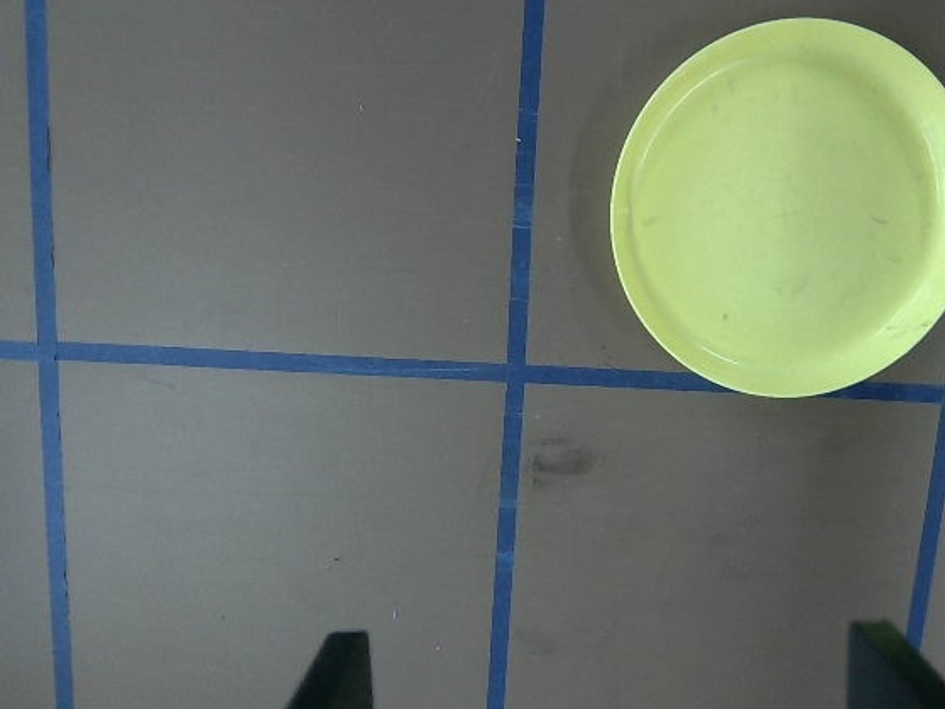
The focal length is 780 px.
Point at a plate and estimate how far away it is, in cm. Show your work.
Location: (797, 205)
Edges: (794, 19), (794, 396)
Size in pixels = 396 - 19 = 377 px
True size ≈ 18.6 cm
Distance from the camera = focal length · true size / size in pixels = 780 · 18.6 / 377 = 38.5 cm
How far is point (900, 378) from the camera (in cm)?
42.2
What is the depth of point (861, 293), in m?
0.409
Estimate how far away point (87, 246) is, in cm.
39.6
